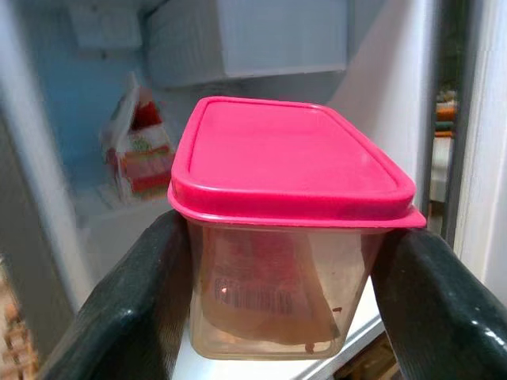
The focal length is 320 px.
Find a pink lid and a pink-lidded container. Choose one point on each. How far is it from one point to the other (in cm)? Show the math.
Pink lid: at (261, 162), depth: about 9.2 cm
Pink-lidded container: at (289, 199), depth: about 7.2 cm
Difference in the image plane: about 1.2 cm
Depth difference = 9.2 - 7.2 = 2.0 cm
Distance = sqrt(difference in the image plane^2 + depth difference^2) = sqrt(1.2^2 + 2.0^2) = 2.3 cm
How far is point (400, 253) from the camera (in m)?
0.078
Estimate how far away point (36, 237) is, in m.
0.161
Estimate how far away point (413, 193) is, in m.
0.078
